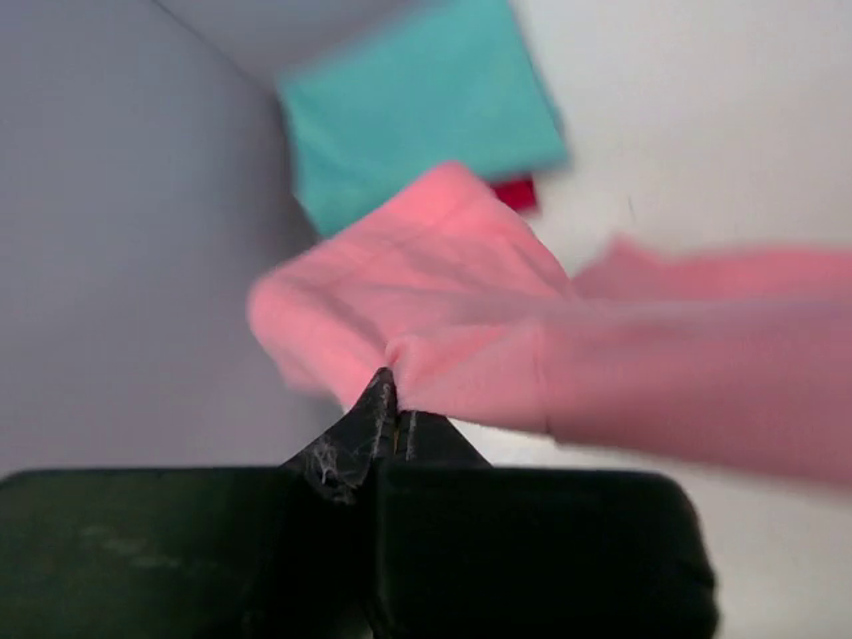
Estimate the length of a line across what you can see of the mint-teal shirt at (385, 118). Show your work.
Actual size ~ 26.3 cm
Edge pixels: (293, 147), (535, 72)
Apparent size = sqrt((535 - 293)**2 + (147 - 72)**2) = 253 px
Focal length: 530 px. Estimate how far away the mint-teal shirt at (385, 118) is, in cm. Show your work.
Distance = focal length * actual size / apparent size = 530 * 26.3 / 253 = 55.1 cm
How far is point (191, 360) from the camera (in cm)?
41.7
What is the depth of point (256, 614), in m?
0.034
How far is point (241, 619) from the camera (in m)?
0.031
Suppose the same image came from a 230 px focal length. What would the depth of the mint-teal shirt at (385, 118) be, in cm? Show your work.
Distance = focal length * actual size / apparent size = 230 * 26.3 / 253 = 23.9 cm
